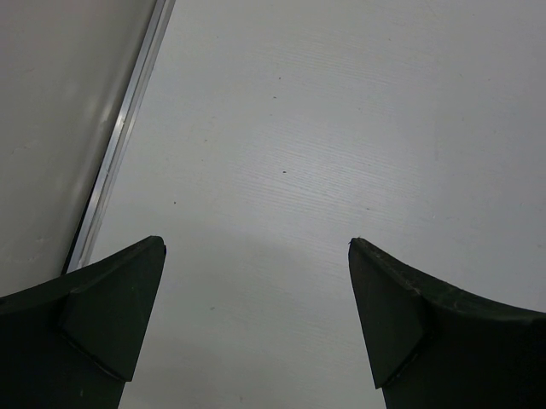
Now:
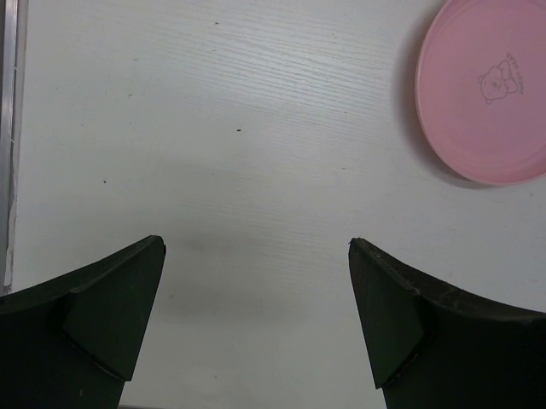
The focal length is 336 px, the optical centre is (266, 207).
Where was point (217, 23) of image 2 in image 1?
[275, 97]
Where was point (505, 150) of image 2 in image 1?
[507, 204]
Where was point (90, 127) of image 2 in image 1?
[172, 161]
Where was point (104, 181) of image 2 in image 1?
[174, 202]
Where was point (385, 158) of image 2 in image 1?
[402, 203]
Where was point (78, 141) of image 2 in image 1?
[161, 170]
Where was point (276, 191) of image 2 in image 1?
[311, 222]
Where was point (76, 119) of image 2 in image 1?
[163, 155]
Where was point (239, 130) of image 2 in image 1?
[284, 172]
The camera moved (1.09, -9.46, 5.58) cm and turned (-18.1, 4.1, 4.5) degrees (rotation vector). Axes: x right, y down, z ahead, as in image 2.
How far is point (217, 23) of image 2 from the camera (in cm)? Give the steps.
In image 1: (275, 97)
Lens distortion: small
Without the rotation = (275, 97) rotated by (18.1, -4.1, -4.5) degrees = (235, -39)
Disparity in y = -39 − 23 = -62 px
Pixels from centre = -39 − 207 = -246 px
Depth = (focal length × move down − pixels from centre × move ahead) / disparity = (336 × (-9.46) − (-246) × 5.58) / (-62) = (-3178.56 − (-1372.68)) / (-62) = -1805.88 / (-62) = 29.1 cm
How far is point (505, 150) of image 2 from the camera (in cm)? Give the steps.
In image 1: (507, 204)
Lens distortion: small
Without the rotation = (507, 204) rotated by (18.1, -4.1, -4.5) degrees = (481, 78)
Disparity in y = 78 − 150 = -72 px
Pixels from centre = 78 − 207 = -129 px
Depth = (focal length × move down − pixels from centre × move ahead) / disparity = (336 × (-9.46) − (-129) × 5.58) / (-72) = (-3178.56 − (-719.82)) / (-72) = -2458.74 / (-72) = 34.1 cm
